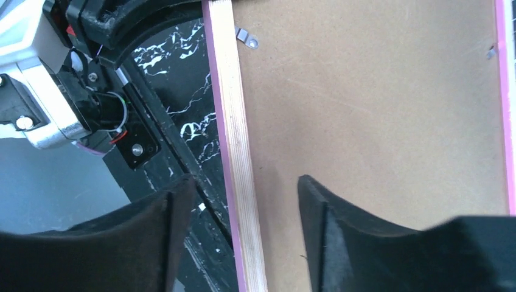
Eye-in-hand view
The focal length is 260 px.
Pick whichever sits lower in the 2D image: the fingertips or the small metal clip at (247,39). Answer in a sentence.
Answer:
In the 2D image, the fingertips appear lower than the small metal clip at (247,39).
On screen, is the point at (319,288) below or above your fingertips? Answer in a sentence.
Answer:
The point at (319,288) appears below the fingertips in the camera image.
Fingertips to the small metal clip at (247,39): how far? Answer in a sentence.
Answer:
The gap between the jaw tips and the small metal clip at (247,39) is about 9.6 cm.
